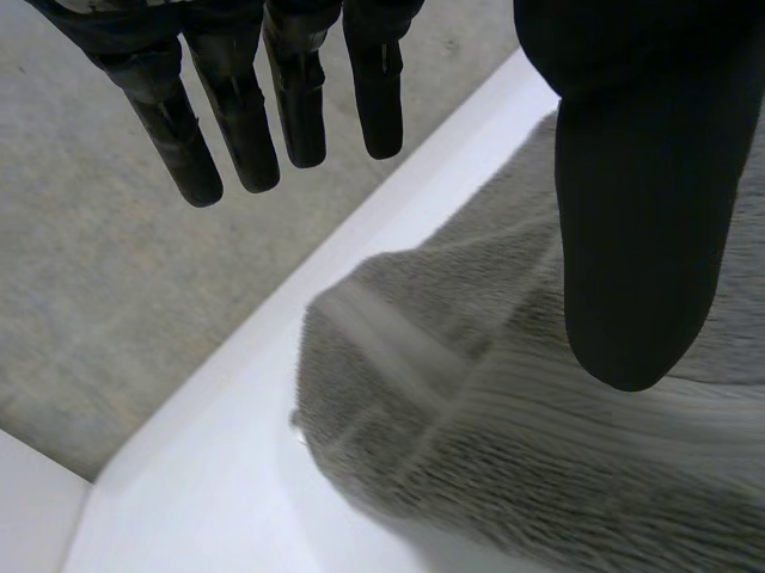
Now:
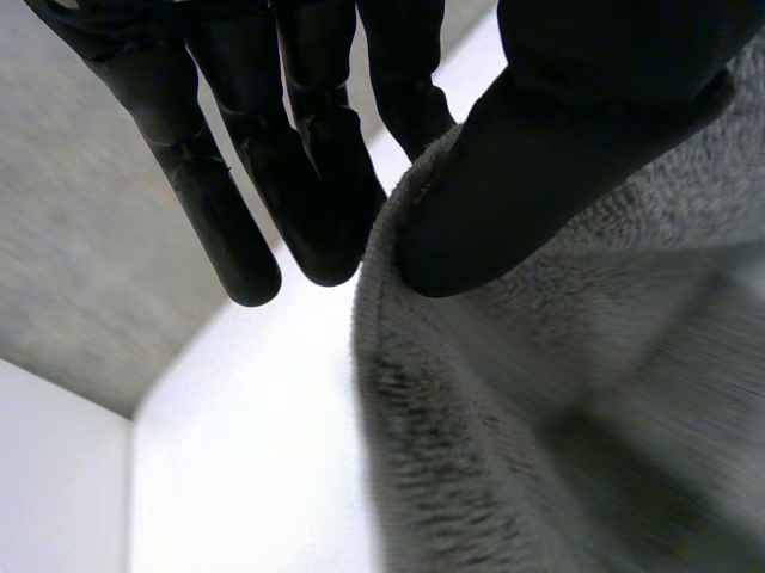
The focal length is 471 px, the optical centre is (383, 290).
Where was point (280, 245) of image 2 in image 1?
[256, 310]
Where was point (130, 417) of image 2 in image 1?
[92, 480]
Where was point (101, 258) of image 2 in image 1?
[81, 316]
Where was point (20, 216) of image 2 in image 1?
[11, 274]
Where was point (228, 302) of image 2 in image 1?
[203, 364]
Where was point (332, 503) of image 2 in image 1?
[232, 549]
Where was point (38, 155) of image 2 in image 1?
[35, 220]
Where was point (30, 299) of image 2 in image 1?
[9, 353]
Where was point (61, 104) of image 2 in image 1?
[61, 177]
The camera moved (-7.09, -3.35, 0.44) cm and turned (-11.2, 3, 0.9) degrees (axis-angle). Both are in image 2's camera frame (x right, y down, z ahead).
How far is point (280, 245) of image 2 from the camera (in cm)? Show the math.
In image 1: (256, 310)
Lens distortion: small
Without the rotation = (256, 310) rotated by (11.2, -3, -0.9) degrees = (227, 219)
Disparity in x = 227 − 280 = -53 px
Pixels from centre = 227 − 383 = -156 px
Depth = (focal length × move right − pixels from centre × move ahead) / disparity = (471 × (-7.09) − (-156) × 0.44) / (-53) = (-3339.39 − (-68.64)) / (-53) = -3270.75 / (-53) = 61.7 cm
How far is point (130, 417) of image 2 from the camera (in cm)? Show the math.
In image 1: (92, 480)
Lens distortion: small
Without the rotation = (92, 480) rotated by (11.2, -3, -0.9) degrees = (77, 388)
Disparity in x = 77 − 130 = -53 px
Pixels from centre = 77 − 383 = -306 px
Depth = (focal length × move right − pixels from centre × move ahead) / disparity = (471 × (-7.09) − (-306) × 0.44) / (-53) = (-3339.39 − (-134.64)) / (-53) = -3204.75 / (-53) = 60.5 cm
